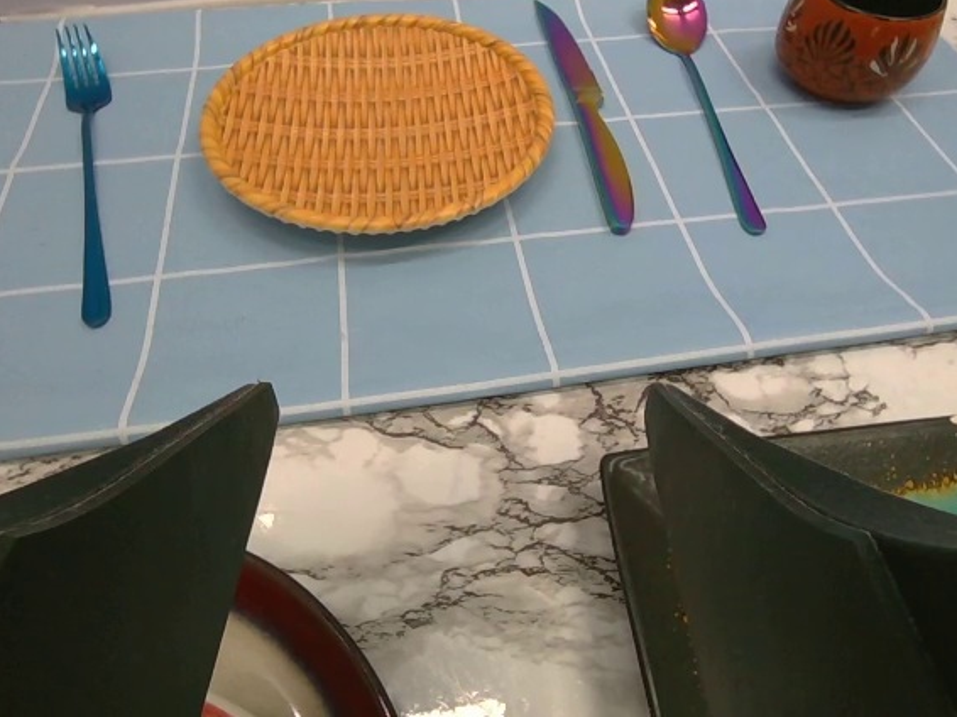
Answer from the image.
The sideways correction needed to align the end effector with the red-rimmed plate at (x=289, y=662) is 5 cm to the left.
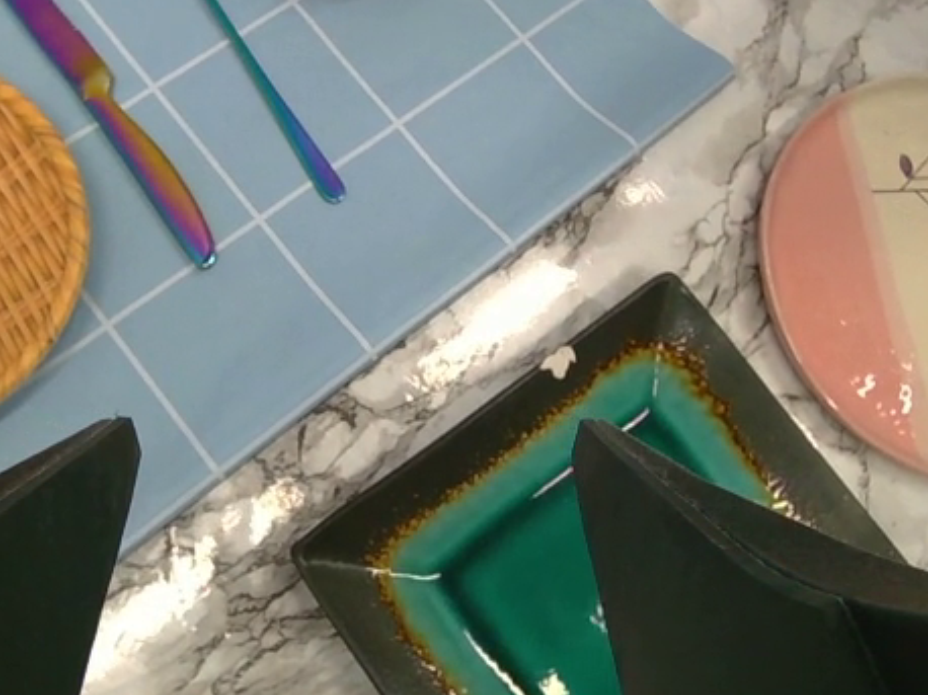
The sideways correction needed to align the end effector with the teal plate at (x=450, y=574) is 3 cm to the right.
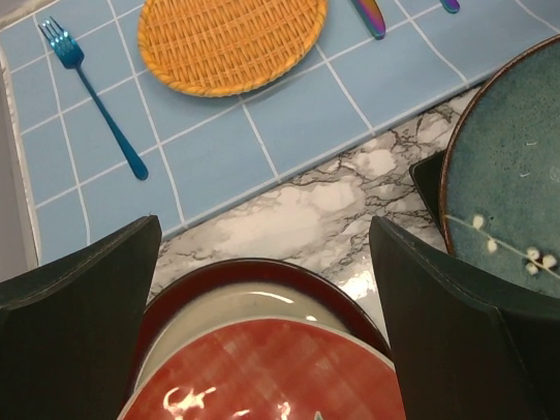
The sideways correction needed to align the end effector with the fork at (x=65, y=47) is 21 cm to the left.
